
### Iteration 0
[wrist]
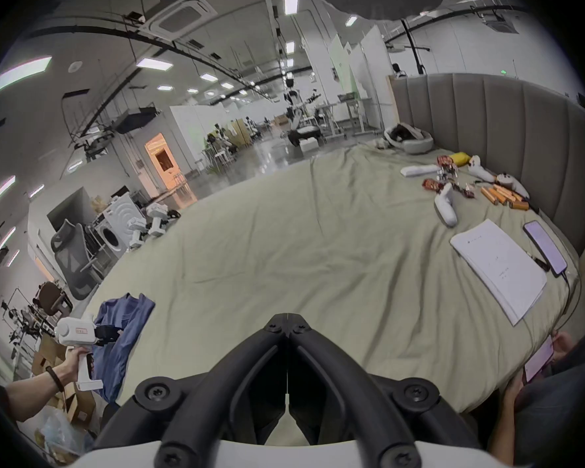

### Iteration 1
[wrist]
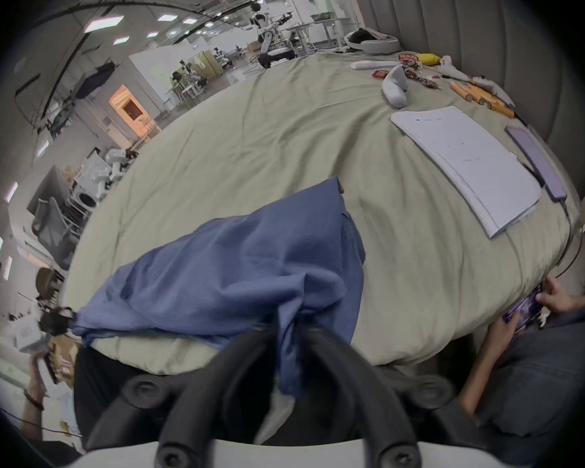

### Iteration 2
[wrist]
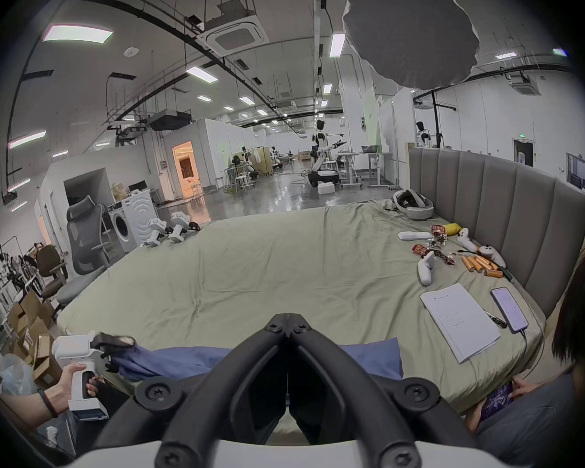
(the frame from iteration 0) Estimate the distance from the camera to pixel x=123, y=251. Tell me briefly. 2.00 metres from the camera.
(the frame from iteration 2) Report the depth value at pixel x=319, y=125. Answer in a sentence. I'd estimate 3.88 metres.
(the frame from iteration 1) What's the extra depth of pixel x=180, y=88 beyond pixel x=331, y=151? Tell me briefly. 3.72 metres.
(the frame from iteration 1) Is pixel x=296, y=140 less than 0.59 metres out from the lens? Yes.
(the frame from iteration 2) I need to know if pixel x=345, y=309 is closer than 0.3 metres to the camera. No.
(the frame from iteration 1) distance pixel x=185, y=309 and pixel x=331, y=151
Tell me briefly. 0.25 metres or so.
